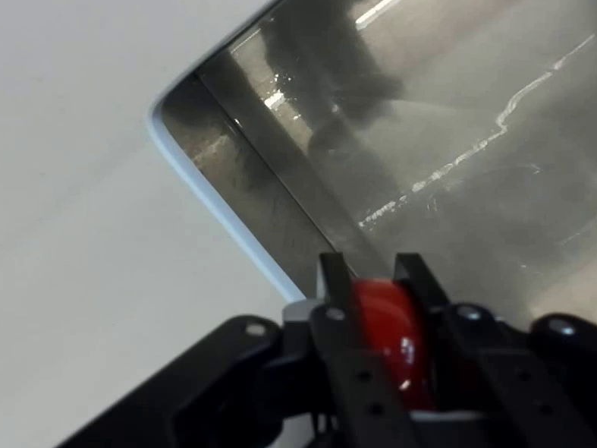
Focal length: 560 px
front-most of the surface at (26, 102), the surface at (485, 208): the surface at (26, 102)
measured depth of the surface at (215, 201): 28.0 cm
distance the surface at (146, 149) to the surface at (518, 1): 28.6 cm
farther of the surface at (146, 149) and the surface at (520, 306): the surface at (520, 306)
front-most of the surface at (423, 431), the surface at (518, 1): the surface at (423, 431)
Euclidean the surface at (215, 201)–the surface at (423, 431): 20.1 cm
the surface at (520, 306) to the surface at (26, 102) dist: 41.4 cm
